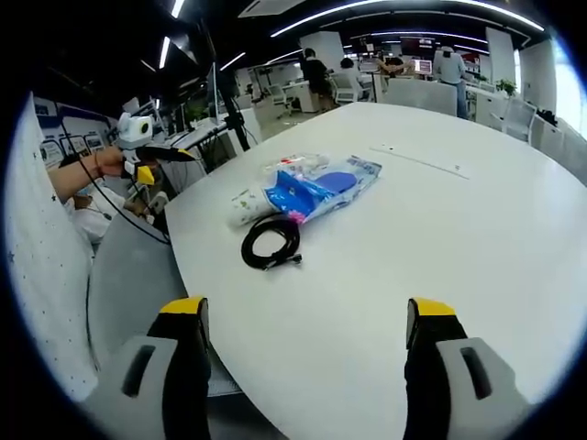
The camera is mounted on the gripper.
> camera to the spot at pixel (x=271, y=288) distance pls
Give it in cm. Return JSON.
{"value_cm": 26.4}
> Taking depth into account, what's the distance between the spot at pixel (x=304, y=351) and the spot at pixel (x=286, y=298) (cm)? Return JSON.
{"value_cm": 8.0}
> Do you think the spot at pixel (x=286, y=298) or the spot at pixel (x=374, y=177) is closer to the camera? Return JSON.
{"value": "spot at pixel (x=286, y=298)"}
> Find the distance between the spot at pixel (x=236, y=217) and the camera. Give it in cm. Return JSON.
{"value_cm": 35.5}
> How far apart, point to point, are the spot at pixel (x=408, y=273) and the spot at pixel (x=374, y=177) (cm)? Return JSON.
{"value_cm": 22.7}
